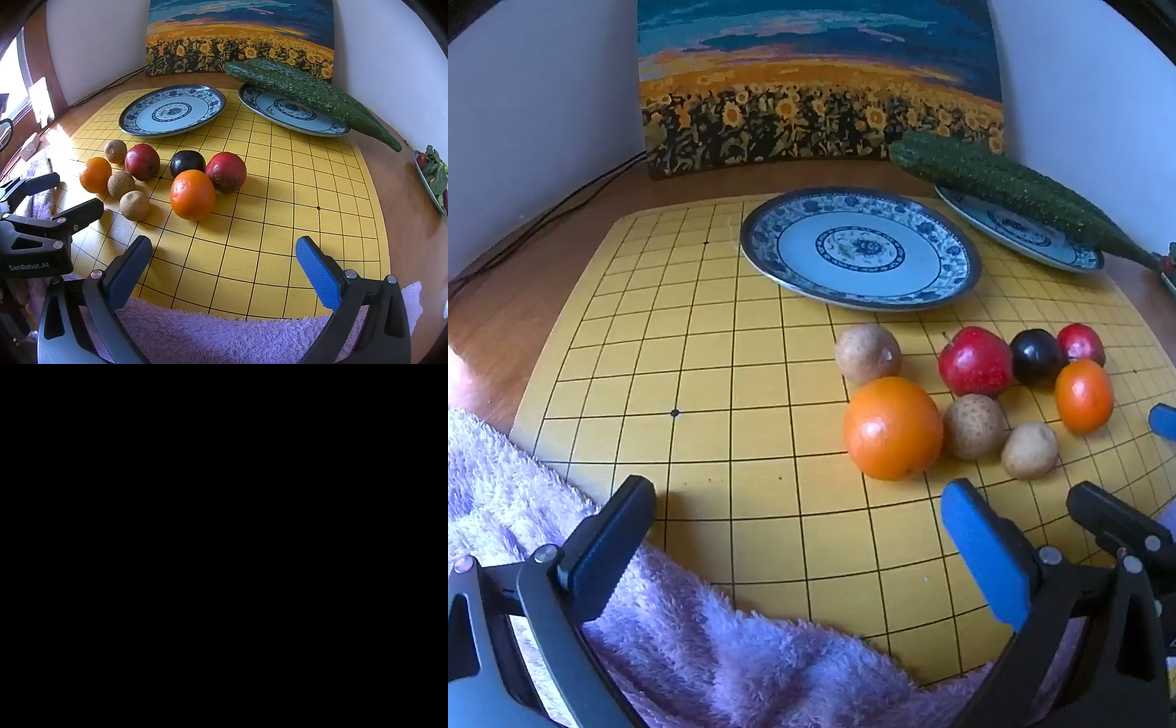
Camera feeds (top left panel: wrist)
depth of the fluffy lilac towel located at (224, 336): 7.3cm
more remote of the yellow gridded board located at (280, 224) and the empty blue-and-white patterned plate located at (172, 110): the empty blue-and-white patterned plate
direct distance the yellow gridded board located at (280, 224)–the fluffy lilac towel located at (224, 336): 8.8cm
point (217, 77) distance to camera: 32.4cm
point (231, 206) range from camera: 13.2cm
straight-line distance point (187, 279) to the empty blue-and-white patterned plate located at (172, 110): 20.8cm
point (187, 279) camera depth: 9.8cm
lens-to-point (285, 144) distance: 17.9cm
